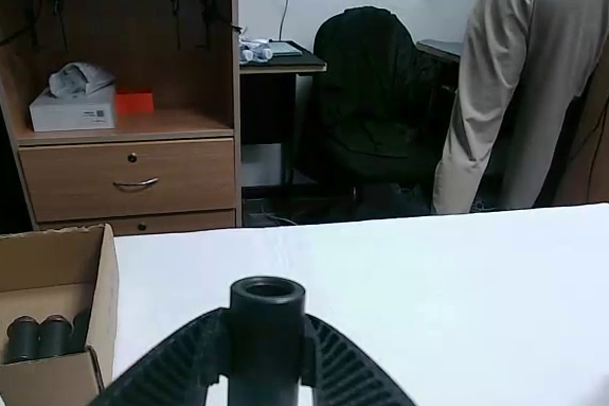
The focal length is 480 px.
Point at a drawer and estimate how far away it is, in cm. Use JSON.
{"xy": [129, 176], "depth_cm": 96.8}
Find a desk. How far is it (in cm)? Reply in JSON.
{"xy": [283, 66], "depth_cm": 119.1}
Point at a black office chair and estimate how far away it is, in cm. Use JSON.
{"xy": [378, 95], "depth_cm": 138.9}
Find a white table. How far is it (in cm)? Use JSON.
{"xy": [484, 276], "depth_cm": 37.4}
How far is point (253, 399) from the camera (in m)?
0.131
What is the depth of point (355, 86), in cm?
137.0
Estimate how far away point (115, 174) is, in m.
0.960
